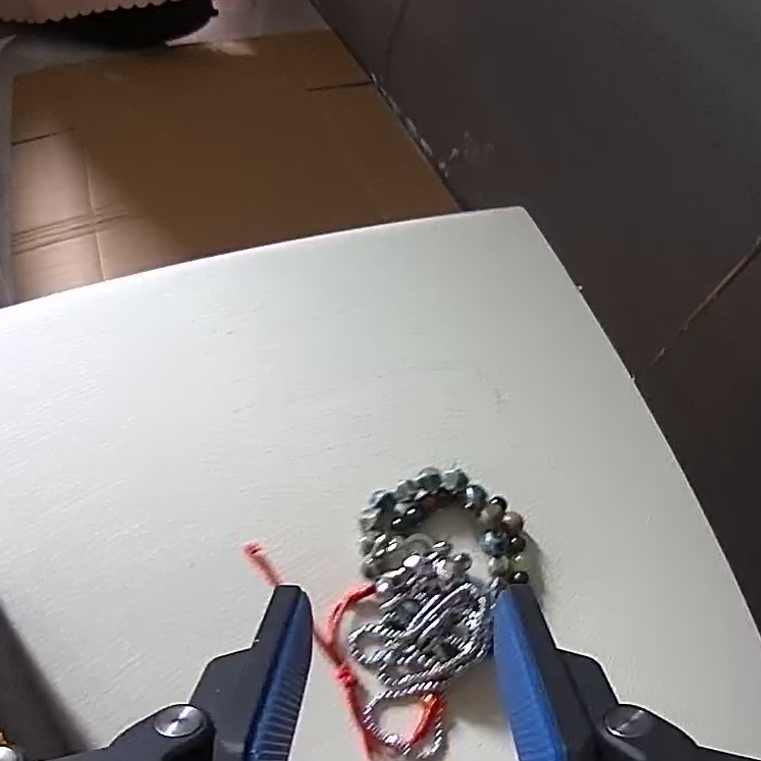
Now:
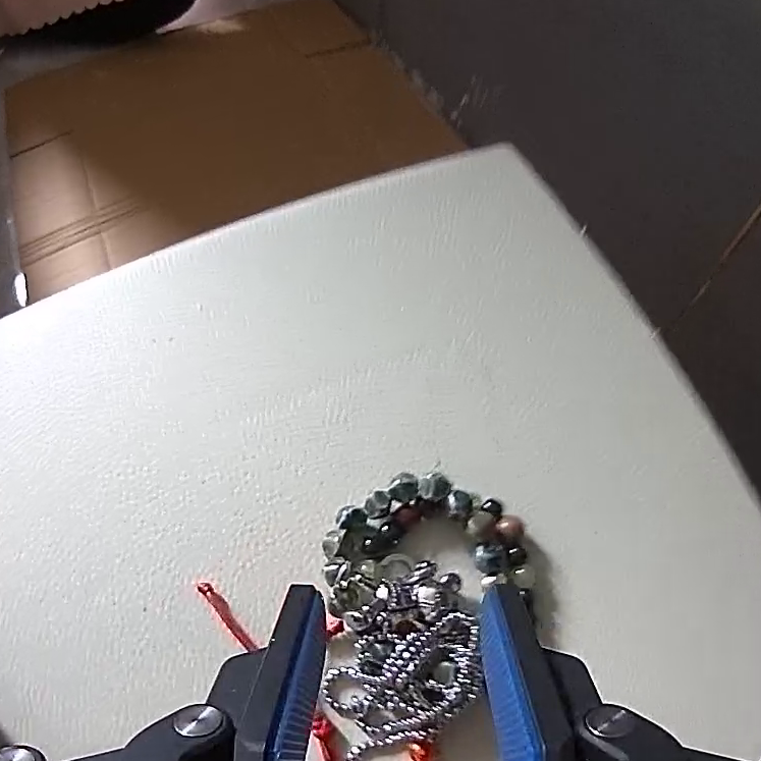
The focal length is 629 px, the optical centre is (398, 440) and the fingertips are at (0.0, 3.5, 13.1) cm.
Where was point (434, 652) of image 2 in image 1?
[450, 615]
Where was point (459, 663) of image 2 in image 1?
[470, 625]
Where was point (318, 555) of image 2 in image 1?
[355, 528]
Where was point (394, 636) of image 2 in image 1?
[422, 596]
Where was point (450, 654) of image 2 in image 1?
[463, 617]
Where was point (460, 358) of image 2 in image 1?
[475, 377]
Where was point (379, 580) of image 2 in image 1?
[407, 552]
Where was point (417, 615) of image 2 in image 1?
[437, 583]
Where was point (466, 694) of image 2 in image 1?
[474, 652]
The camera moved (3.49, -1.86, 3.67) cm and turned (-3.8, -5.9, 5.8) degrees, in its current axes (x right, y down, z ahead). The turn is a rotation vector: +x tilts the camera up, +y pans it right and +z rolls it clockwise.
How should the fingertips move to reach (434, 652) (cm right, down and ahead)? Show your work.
Match in image 1: (450, 615)
Lens distortion: small
Without the rotation = (450, 615) rotated by (3.8, 5.9, -5.8) degrees = (530, 564)
Disparity in x = 530 - 434 = 96 px
Pixels from centre = 530 - 398 = 132 px
Depth = (focal length * move right - pixels from centre * move ahead) / disparity = (629 * 3.49 - 132 * 3.67) / 96 = (2195.21 - 484.44) / 96 = 1710.77 / 96 = 17.8 cm
Right of the camera ~ 1.1 cm
Down from the camera ~ 6.3 cm
Offset = (right, down, depth) - fingertips = (1.1, 6.3, 17.8) - (0.0, 3.5, 13.1) = (1.1, 2.8, 4.7) cm
Is that point where the fingertips would close? no
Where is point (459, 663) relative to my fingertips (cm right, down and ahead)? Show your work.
Match in image 1: (470, 625)
Lens distortion: small
Without the rotation = (470, 625) rotated by (3.8, 5.9, -5.8) degrees = (551, 572)
Disparity in x = 551 - 459 = 92 px
Pixels from centre = 551 - 398 = 153 px
Depth = (focal length * move right - pixels from centre * move ahead) / disparity = (629 * 3.49 - 153 * 3.67) / 92 = (2195.21 - 561.51) / 92 = 1633.7 / 92 = 17.8 cm
Right of the camera ~ 1.8 cm
Down from the camera ~ 6.6 cm
Offset = (right, down, depth) - fingertips = (1.8, 6.6, 17.8) - (0.0, 3.5, 13.1) = (1.8, 3.1, 4.7) cm
Is that point where the fingertips would close? no
